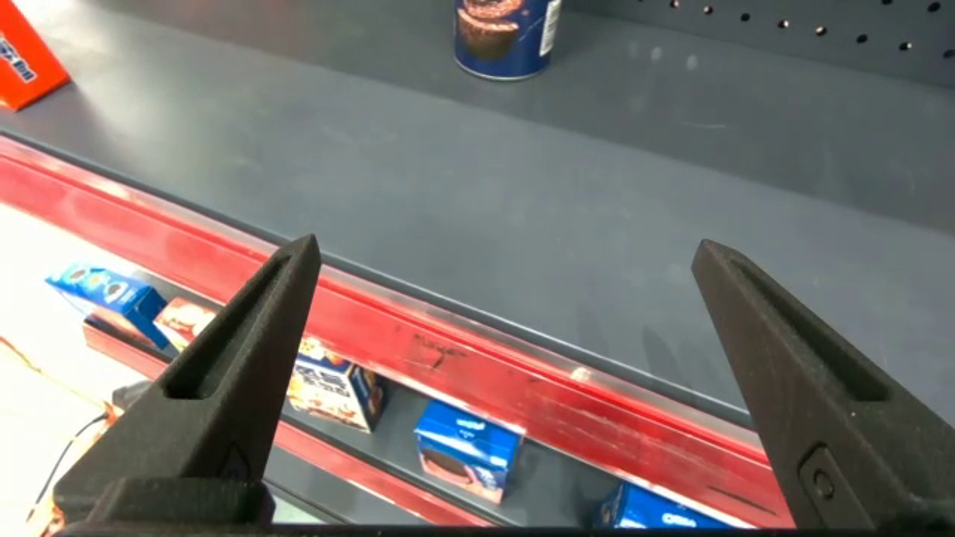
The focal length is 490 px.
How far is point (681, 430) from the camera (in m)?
0.205
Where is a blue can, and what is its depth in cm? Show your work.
Pixel: (505, 29)
Opposite edges: (455, 40), (554, 40)
Size in pixels = 554 - 455 = 99 px
True size ≈ 6.8 cm
Depth = focal length × true size / size in pixels = 490 × 6.8 / 99 = 33.7 cm
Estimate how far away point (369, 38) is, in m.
0.364
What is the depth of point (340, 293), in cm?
24.3
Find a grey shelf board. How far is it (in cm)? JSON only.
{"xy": [528, 194], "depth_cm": 27.6}
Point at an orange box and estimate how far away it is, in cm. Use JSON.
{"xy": [35, 73], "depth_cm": 30.7}
